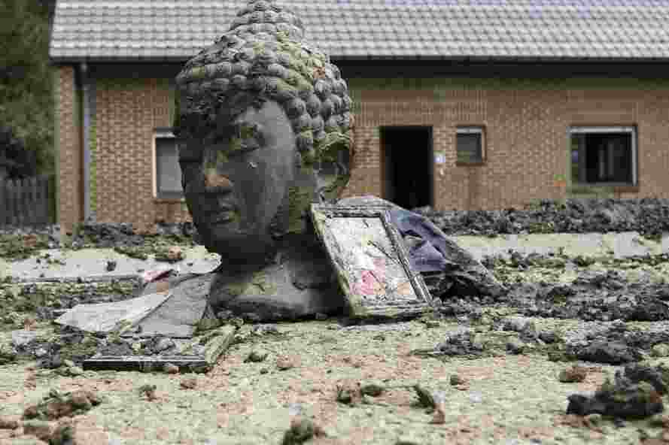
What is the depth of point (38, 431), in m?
3.42
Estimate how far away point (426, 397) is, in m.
3.61
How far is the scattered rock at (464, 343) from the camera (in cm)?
483.2
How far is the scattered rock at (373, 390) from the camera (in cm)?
384.2
